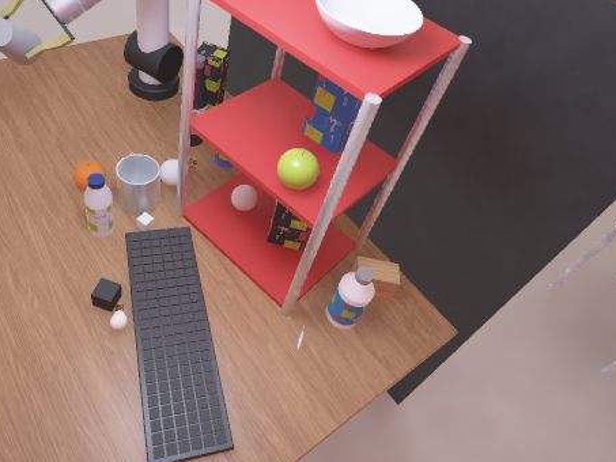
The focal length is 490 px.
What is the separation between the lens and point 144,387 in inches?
31.31

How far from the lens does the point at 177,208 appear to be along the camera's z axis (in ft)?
3.316

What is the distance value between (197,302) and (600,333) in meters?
1.938

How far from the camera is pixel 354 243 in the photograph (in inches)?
42.78

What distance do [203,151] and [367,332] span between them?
56.5cm

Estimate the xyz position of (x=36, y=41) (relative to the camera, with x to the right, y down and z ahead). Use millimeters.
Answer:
(-498, -347, 844)

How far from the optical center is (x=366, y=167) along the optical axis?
872mm

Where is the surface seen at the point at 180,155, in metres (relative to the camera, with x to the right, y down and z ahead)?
(-0.237, -0.140, 0.894)

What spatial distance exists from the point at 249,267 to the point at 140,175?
1.015 feet

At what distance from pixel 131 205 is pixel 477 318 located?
91.4 cm

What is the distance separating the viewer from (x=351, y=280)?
889 millimetres

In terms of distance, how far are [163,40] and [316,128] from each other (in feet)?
1.757

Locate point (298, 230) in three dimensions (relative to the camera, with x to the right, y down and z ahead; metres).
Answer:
(-0.020, -0.002, 0.992)

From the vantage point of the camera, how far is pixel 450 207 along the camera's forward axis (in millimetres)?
1252

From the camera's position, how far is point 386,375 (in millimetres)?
932

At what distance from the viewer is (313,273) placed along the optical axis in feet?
3.328

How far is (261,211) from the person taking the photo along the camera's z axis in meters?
1.083
